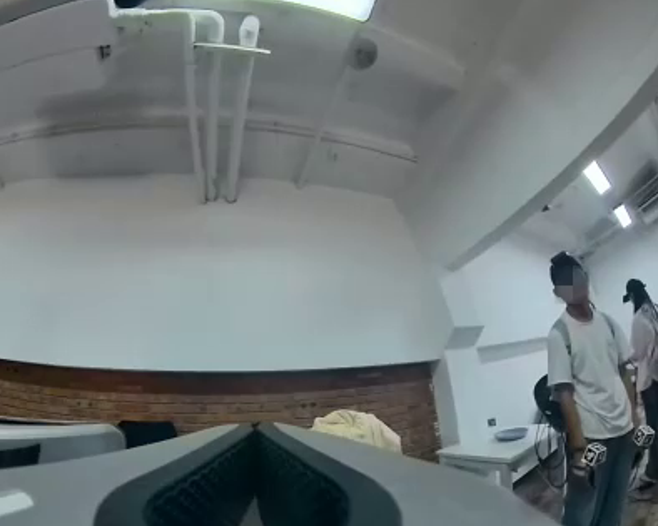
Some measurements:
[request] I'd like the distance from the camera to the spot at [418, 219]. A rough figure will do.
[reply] 247cm
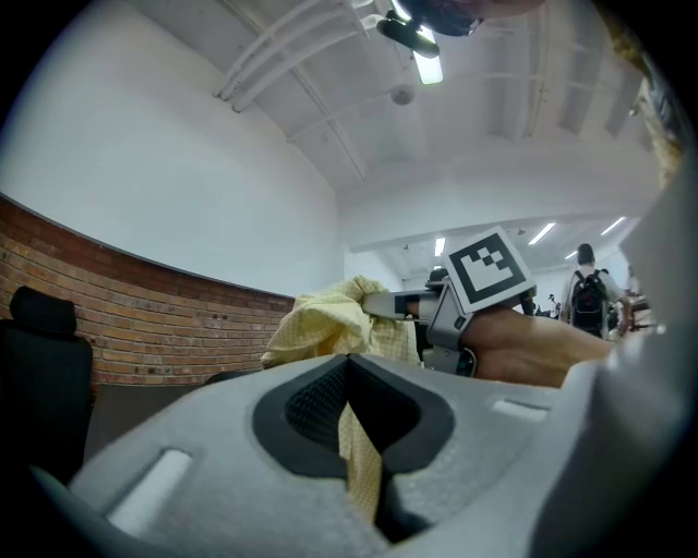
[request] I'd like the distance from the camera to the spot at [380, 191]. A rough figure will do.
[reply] 202cm
